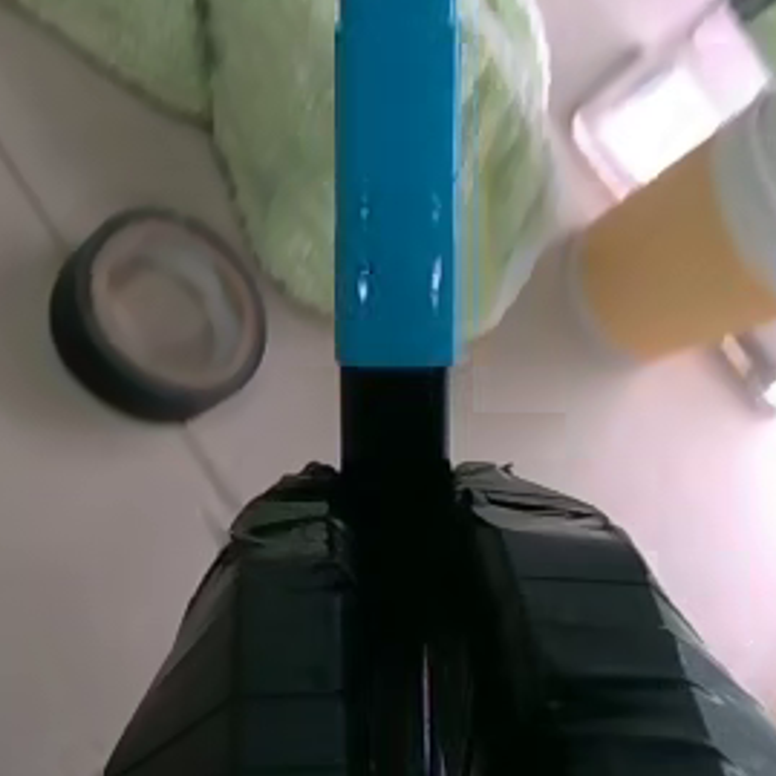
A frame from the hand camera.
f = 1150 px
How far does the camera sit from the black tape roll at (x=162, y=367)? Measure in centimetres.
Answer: 27.1
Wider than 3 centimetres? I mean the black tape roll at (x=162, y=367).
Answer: Yes
